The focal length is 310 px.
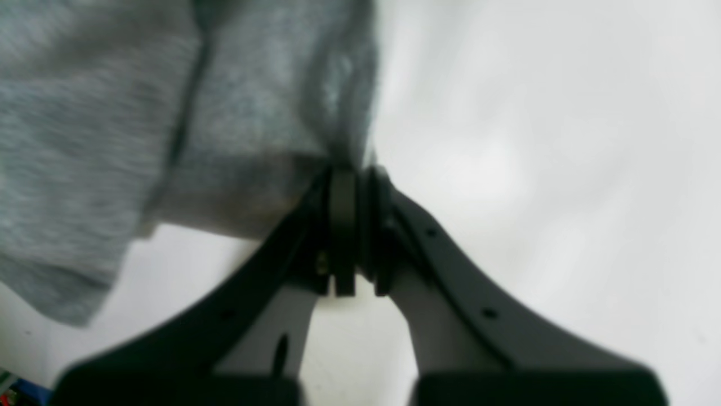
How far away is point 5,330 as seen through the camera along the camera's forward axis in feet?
0.55

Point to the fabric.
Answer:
(254,141)
